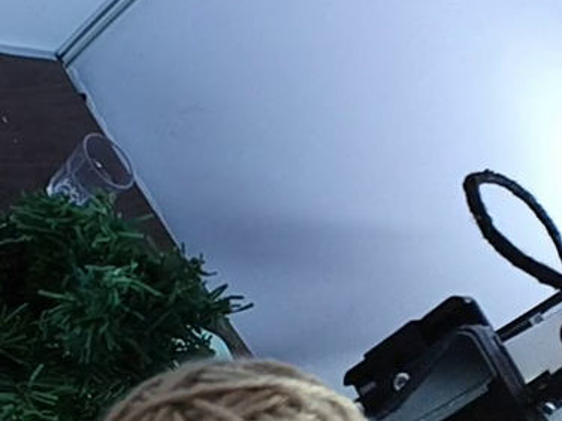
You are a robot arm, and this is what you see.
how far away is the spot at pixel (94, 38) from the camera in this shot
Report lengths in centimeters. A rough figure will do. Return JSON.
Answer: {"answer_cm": 84}
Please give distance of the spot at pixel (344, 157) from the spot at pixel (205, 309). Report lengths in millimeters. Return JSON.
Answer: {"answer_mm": 578}
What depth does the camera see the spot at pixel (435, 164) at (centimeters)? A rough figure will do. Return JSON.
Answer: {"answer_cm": 74}
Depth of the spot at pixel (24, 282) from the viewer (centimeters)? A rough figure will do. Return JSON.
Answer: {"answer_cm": 22}
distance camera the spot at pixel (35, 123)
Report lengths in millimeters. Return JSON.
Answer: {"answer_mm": 645}
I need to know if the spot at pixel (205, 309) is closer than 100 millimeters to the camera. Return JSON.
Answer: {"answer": false}
